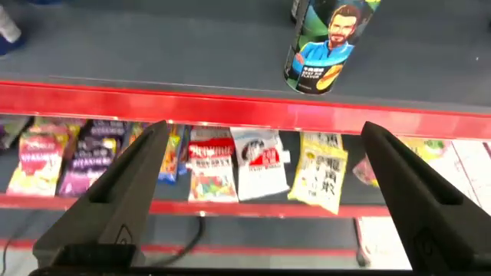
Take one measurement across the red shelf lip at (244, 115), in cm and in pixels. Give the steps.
Actual size ≈ 3.6 cm
Edge pixels: (244, 126), (246, 98)
Size in the image = √((246 − 244)² + (126 − 98)²) = 28 px
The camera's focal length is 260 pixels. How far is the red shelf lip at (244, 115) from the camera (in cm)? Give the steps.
Depth = focal length × actual size / size in the image = 260 × 3.6 / 28 = 33.4 cm
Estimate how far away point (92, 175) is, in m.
0.658
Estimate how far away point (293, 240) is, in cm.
101.8
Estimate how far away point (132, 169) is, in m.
0.095
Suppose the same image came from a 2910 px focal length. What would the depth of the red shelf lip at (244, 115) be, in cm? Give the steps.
Depth = focal length × actual size / size in the image = 2910 × 3.6 / 28 = 374.1 cm
